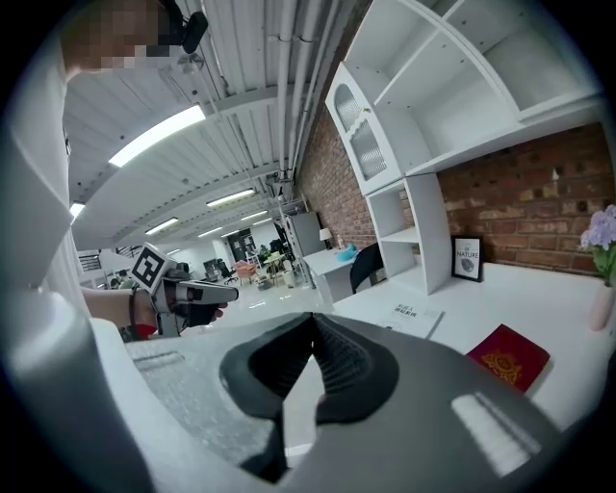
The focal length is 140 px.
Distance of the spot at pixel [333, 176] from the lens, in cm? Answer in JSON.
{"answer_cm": 167.2}
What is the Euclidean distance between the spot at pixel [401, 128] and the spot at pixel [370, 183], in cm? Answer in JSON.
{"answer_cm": 29.1}
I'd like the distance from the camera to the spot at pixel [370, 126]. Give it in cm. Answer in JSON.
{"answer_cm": 50.9}
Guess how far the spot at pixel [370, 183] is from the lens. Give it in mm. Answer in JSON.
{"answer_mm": 662}
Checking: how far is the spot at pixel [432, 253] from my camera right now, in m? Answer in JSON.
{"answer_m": 0.513}
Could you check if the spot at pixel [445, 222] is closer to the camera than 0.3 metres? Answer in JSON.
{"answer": false}
